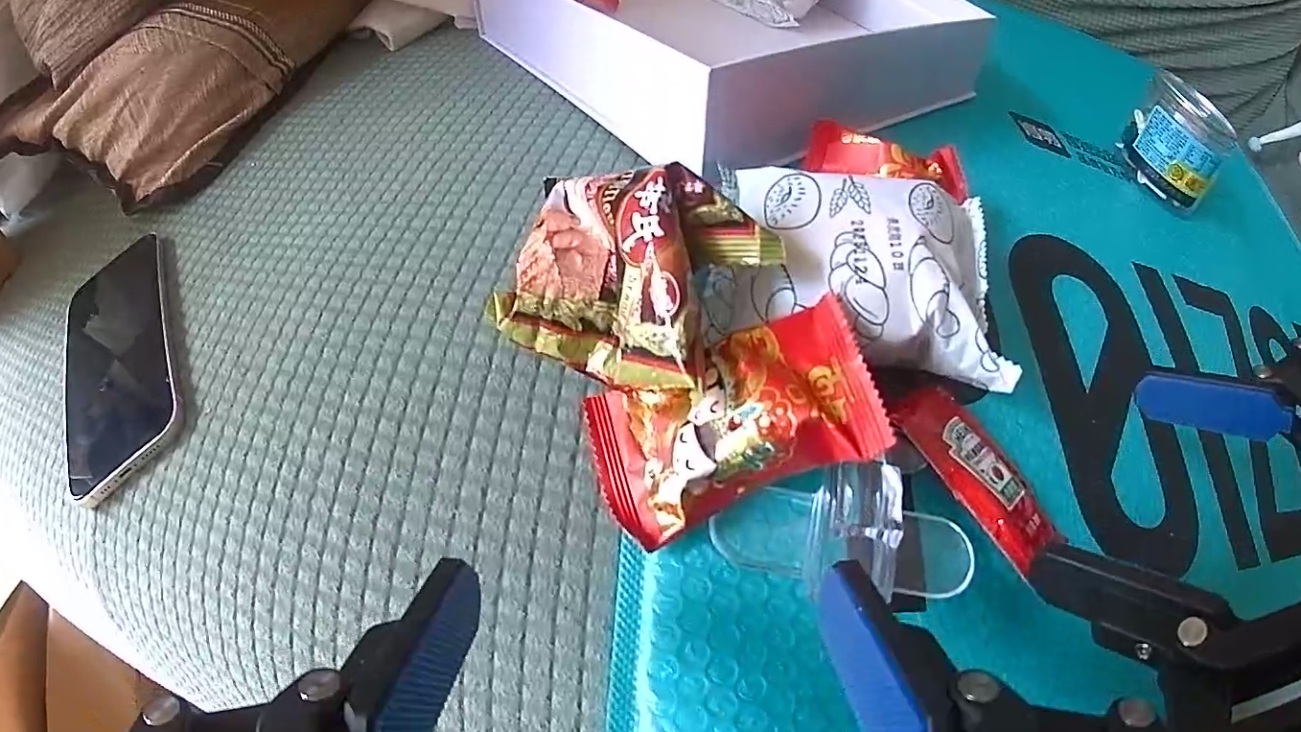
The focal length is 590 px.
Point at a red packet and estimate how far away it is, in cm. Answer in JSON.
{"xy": [790, 399], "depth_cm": 14.3}
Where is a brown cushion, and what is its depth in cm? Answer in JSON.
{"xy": [220, 48], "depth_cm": 22.7}
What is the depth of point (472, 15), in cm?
30.1
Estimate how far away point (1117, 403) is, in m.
0.190
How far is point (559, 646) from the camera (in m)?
0.148
